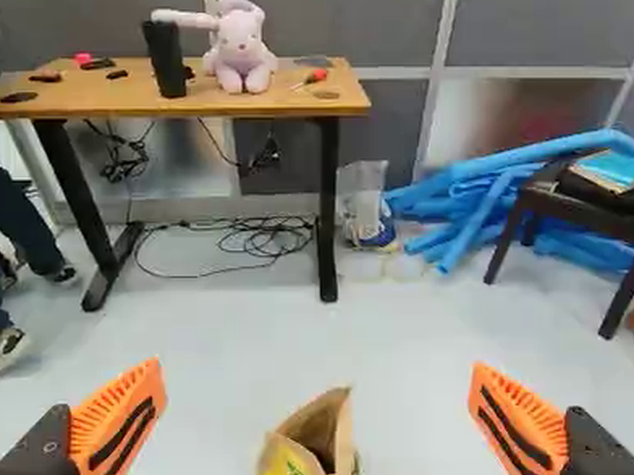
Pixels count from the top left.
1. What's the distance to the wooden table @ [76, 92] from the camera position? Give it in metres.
1.07 m
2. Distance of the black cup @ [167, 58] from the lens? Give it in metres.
0.97 m
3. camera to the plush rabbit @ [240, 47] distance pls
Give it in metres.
1.05 m
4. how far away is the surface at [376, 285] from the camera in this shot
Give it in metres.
1.53 m
